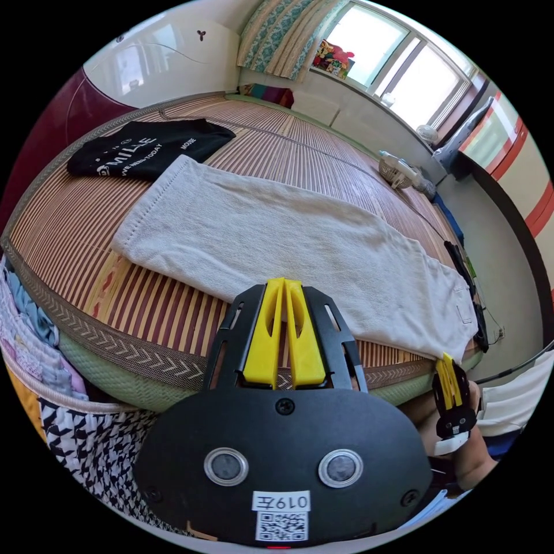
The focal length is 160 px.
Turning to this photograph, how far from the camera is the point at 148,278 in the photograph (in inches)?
6.57

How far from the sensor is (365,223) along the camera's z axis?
0.32 metres

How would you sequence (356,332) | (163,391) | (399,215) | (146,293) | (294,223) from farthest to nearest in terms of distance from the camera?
1. (399,215)
2. (294,223)
3. (356,332)
4. (146,293)
5. (163,391)

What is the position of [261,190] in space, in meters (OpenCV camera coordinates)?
(-0.033, -0.161, 0.262)

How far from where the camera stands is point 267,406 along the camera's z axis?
4.7 cm

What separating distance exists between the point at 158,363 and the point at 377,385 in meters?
0.34

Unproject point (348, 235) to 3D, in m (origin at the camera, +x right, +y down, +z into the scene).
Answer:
(0.136, -0.090, 0.297)

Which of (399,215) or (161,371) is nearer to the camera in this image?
(161,371)

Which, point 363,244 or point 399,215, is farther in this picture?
point 399,215

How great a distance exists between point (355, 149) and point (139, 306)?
5.181ft

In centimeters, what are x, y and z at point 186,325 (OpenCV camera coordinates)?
(-10.9, 5.2, 16.8)

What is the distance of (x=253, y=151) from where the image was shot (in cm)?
39.0

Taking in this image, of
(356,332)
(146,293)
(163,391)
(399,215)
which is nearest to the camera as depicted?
(163,391)

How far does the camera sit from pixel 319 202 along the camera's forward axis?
0.972 feet

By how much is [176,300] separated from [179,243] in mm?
71

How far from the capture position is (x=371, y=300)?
257 mm

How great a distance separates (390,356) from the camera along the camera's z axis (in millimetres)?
257

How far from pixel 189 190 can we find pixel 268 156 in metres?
0.31

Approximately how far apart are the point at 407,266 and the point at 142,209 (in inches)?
21.83

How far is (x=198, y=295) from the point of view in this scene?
0.613ft

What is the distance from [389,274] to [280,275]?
0.25 metres

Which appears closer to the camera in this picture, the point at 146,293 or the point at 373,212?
the point at 146,293

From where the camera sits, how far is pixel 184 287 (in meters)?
0.18
